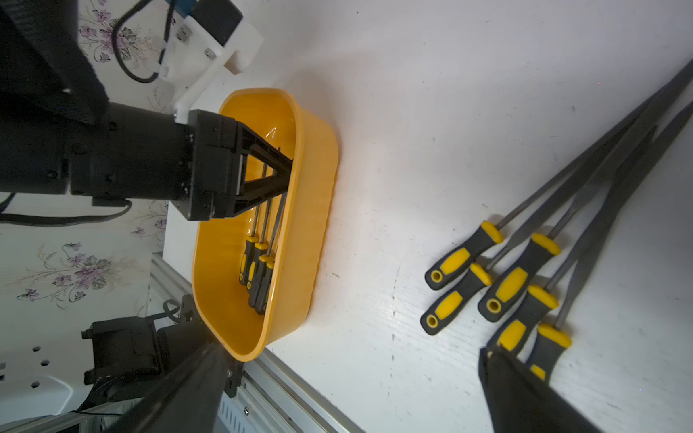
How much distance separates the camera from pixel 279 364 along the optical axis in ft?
1.092

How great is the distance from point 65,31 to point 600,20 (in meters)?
0.292

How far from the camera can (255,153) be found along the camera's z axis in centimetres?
23.3

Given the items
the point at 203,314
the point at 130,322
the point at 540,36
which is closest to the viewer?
the point at 540,36

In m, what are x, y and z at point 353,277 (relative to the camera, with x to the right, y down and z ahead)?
(0.007, 0.055, 0.266)

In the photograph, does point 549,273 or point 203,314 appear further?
point 203,314

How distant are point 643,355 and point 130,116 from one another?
0.323 m

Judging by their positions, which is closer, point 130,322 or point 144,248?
point 130,322

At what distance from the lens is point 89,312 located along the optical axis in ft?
1.862

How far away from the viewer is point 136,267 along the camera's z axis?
61.3 cm

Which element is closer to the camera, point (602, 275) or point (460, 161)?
point (602, 275)

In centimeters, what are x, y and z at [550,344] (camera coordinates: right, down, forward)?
(11.8, 6.9, 16.1)

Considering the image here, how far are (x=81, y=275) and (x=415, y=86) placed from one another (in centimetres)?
70.5

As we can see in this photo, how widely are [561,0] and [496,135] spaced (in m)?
0.084

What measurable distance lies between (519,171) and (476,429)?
0.169 metres

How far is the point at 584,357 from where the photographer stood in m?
0.160

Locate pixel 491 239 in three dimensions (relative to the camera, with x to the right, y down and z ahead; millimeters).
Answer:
(96, 14, 182)

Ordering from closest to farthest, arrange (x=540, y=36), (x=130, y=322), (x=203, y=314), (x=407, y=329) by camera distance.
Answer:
(x=540, y=36) < (x=407, y=329) < (x=203, y=314) < (x=130, y=322)

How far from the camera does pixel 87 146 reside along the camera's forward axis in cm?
16.3

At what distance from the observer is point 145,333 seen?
36.4 centimetres

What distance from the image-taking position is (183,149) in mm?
194

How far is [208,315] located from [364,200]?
21.9 centimetres

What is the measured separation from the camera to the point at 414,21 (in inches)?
9.13
